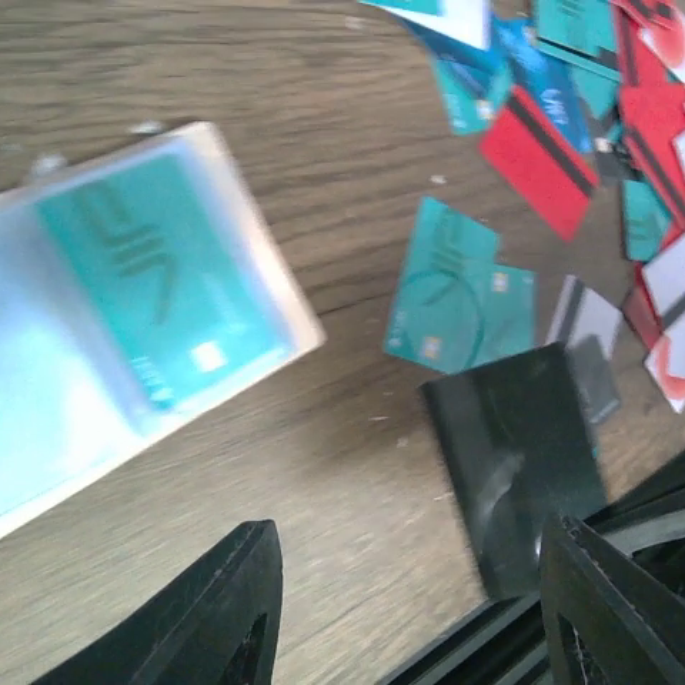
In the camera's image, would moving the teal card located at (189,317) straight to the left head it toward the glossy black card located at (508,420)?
no

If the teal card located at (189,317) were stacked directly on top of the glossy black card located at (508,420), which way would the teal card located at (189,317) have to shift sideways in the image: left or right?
right

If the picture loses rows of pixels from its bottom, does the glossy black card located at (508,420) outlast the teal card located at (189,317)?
no

